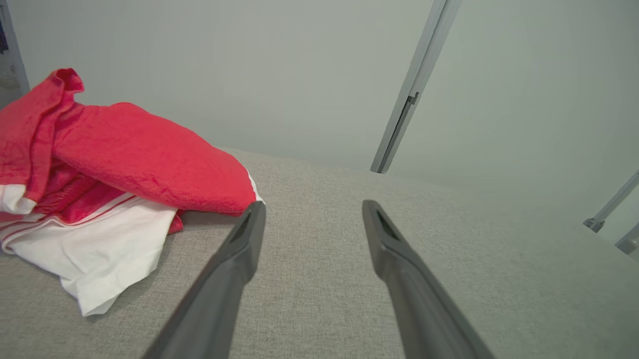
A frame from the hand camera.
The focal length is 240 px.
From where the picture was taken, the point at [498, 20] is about 61.7 cm away.
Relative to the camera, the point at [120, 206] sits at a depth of 22.7 cm.
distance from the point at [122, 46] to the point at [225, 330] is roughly 79.9 cm
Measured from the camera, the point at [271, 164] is 42.7 cm away.
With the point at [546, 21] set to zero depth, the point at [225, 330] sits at -55.2 cm.
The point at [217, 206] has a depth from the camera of 24.4 cm.
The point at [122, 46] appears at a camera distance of 58.2 cm.
